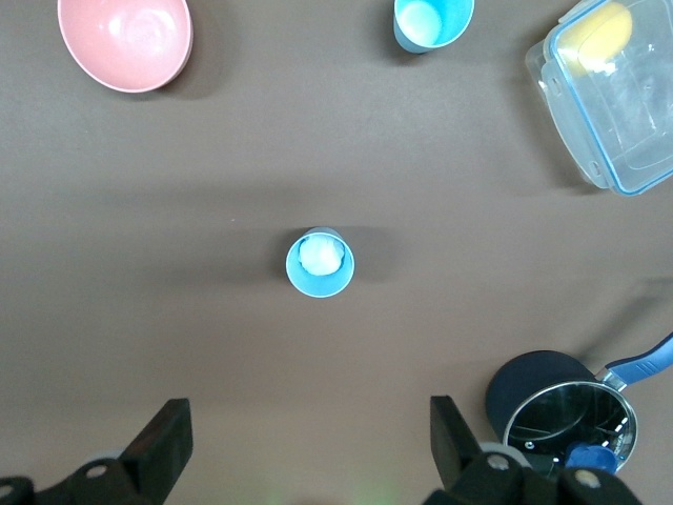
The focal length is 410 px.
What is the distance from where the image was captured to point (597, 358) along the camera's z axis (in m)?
0.58

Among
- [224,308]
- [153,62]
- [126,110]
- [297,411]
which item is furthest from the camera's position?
[297,411]

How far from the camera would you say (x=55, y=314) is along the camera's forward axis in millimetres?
555

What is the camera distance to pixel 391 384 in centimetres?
58.8

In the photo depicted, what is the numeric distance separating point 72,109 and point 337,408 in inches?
20.62

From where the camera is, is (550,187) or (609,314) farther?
(609,314)

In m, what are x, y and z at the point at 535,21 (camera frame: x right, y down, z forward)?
(0.224, -0.265, 0.459)

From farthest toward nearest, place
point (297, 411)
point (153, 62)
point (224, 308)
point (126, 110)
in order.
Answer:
point (297, 411) → point (224, 308) → point (126, 110) → point (153, 62)

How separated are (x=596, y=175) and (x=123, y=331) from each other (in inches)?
24.87

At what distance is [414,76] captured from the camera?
18.68 inches

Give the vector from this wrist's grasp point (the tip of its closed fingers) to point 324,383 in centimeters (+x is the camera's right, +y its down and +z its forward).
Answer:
(-1.0, 12.7, 42.3)

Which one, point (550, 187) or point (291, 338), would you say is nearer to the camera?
point (550, 187)

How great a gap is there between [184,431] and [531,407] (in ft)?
1.79

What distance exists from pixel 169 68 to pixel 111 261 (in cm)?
25.8

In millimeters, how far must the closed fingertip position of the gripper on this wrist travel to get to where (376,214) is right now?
377

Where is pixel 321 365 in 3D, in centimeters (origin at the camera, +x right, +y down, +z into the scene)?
(-2.5, 15.9, 57.9)

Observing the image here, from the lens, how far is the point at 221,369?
0.58m

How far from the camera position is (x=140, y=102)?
481 mm

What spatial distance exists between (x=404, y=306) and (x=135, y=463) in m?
0.47

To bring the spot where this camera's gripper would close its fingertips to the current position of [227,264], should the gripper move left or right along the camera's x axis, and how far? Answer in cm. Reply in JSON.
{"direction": "left", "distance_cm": 13.6}

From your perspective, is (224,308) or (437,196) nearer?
(437,196)

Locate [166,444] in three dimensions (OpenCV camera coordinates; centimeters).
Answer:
(-5.5, 6.0, 12.8)

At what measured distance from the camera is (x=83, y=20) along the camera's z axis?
1.398ft

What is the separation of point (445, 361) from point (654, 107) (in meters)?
0.39

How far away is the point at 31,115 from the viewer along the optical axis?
484 mm

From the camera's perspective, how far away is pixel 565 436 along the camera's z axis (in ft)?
1.87

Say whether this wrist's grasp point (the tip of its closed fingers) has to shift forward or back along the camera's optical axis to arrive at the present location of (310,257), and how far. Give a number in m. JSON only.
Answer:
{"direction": "forward", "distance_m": 0.356}
